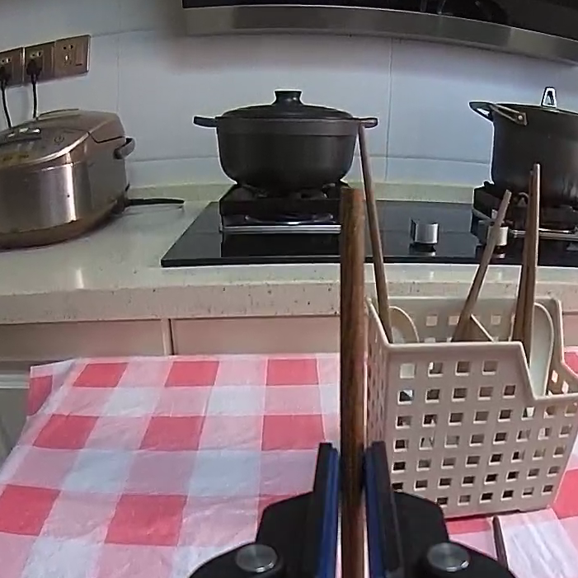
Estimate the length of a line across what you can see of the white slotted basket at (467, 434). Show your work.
Physical span ≈ 15.8 cm
Opposite edges: (478, 302), (478, 514)
Span in the image = 514 − 302 = 212 px
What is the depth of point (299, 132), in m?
0.699
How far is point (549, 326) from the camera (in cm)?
37.0
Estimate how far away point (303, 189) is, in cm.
76.3
